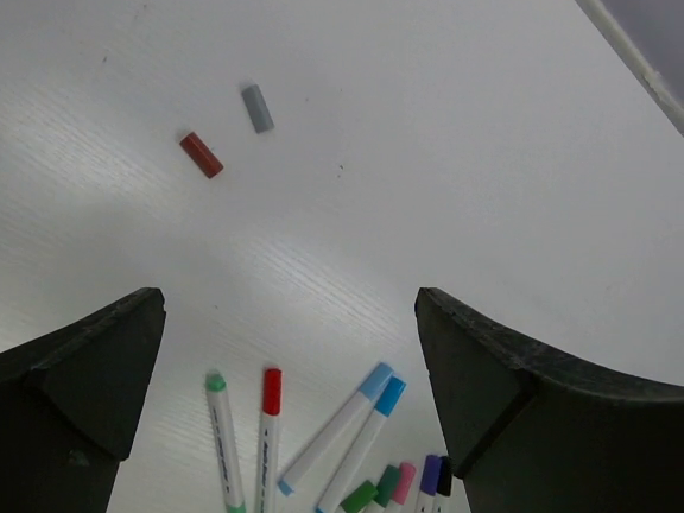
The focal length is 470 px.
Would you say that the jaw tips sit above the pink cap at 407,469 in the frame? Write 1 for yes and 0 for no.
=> 1
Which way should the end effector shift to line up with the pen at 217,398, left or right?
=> left
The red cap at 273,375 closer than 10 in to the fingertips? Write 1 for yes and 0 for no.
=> 1
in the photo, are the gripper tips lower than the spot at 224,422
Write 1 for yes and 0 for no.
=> 0
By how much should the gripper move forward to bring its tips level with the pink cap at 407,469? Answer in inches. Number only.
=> 0.5
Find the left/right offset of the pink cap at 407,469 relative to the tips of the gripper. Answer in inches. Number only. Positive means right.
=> 3.5
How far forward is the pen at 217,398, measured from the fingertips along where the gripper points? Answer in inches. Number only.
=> 1.4
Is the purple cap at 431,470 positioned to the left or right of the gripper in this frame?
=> right
